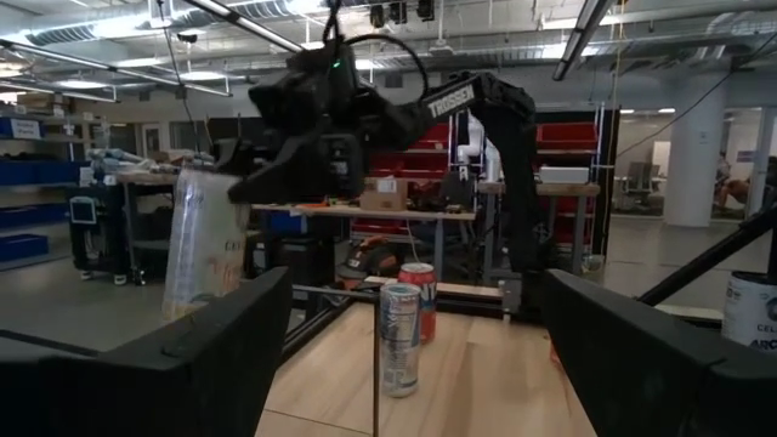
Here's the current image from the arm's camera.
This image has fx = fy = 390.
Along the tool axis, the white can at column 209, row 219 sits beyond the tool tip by 18.7 centimetres.
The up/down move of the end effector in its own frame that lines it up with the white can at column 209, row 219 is 4.5 centimetres down.
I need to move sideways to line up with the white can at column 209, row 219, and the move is 15.1 centimetres to the left.
